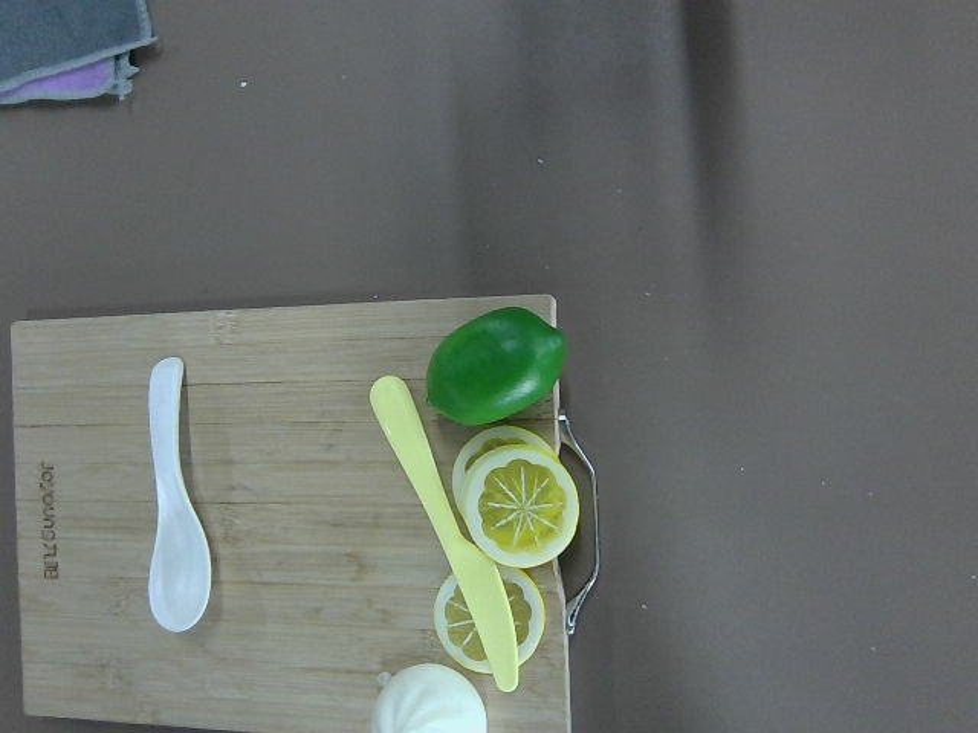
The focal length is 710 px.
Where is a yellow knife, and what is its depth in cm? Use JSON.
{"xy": [391, 403], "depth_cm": 37.2}
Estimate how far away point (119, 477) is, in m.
0.410
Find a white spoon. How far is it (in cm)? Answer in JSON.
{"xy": [181, 553], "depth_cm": 39.1}
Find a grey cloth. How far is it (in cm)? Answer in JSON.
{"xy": [49, 37], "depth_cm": 42.7}
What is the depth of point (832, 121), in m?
0.353
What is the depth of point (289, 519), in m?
0.390
